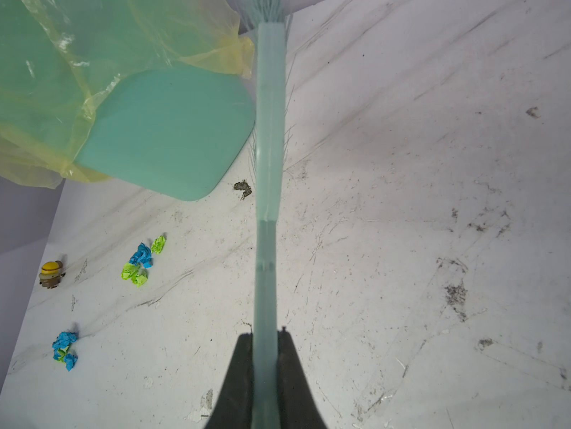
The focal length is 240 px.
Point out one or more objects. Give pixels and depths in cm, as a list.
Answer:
- brush (268, 148): 8.3 cm

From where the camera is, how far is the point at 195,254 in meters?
0.339

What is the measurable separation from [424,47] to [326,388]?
14.11 inches

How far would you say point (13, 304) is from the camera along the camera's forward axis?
19.18 inches

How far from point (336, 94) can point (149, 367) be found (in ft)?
1.396

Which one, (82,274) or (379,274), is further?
(82,274)

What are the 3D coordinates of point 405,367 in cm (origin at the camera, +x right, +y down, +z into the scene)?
(10.3, 12.5, 22.6)

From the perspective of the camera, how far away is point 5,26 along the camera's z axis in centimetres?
12.1

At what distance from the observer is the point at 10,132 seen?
14.8cm

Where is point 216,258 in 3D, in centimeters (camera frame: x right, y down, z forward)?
(-9.6, 5.5, 32.3)

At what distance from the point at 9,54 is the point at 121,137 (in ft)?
0.278

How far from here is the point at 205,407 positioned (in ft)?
0.920

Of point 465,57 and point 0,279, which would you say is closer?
point 465,57

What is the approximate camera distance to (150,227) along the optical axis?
1.269 ft

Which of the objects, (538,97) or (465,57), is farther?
(465,57)

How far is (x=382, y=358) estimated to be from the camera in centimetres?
23.3

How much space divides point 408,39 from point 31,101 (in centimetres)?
37.3

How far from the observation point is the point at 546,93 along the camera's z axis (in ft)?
0.775
